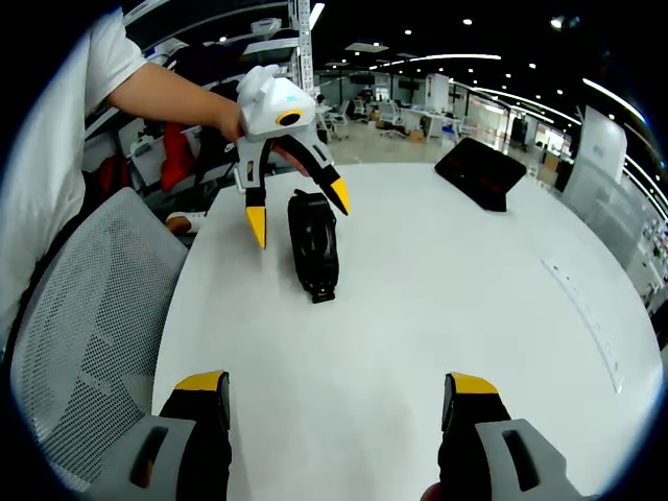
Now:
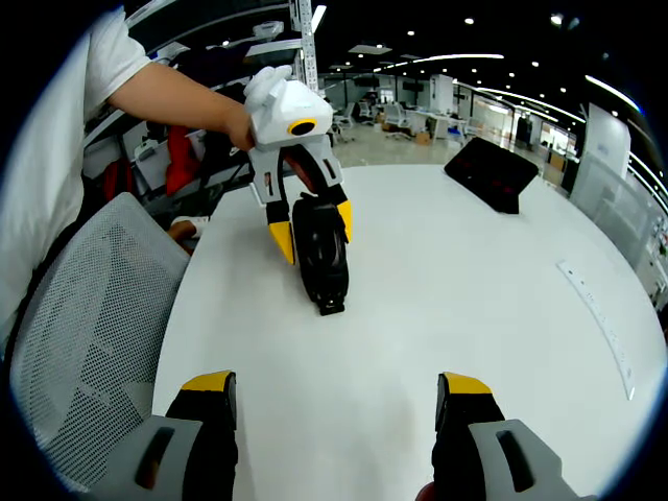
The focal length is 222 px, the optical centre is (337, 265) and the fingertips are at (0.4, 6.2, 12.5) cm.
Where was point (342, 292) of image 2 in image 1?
[332, 282]
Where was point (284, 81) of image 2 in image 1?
[272, 79]
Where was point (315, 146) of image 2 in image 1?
[303, 135]
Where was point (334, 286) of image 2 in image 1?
[325, 275]
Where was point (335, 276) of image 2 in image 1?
[326, 266]
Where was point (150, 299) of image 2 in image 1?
[150, 290]
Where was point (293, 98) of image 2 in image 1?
[281, 93]
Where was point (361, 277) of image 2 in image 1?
[353, 269]
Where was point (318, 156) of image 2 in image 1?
[307, 142]
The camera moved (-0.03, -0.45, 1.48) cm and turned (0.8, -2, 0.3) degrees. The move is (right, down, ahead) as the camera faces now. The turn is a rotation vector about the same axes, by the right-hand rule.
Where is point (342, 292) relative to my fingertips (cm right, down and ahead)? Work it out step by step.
Match in image 1: (332, 282)
Lens distortion: small
With the camera's turn undone = (332, 282) rotated by (-0.8, 2, -0.3) degrees = (340, 285)
Disparity in y = 285 - 292 = -7 px, too small to triangulate
Depth by eye ~ 21.1 cm
Right of the camera = (x - centre x) * depth / focal length = (342 - 337) * 21.1 / 222 = 0.5 cm
Down from the camera = (y - centre y) * depth / focal length = (292 - 265) * 21.1 / 222 = 2.6 cm
Offset = (right, down, depth) - fingertips = (0.5, 2.6, 21.1) - (0.4, 6.2, 12.5) = (0.1, -3.6, 8.6) cm
Between the fingers? no
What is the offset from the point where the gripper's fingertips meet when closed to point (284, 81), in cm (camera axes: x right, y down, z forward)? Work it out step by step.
Match in image 1: (272, 79)
Lens distortion: too large to triangulate
Depth by eye ~ 15.6 cm
Right of the camera ~ -5.1 cm
Down from the camera ~ -17.9 cm
Offset = (right, down, depth) - fingertips = (-5.1, -17.9, 15.6) - (0.4, 6.2, 12.5) = (-5.5, -24.1, 3.1) cm
Between the fingers? no
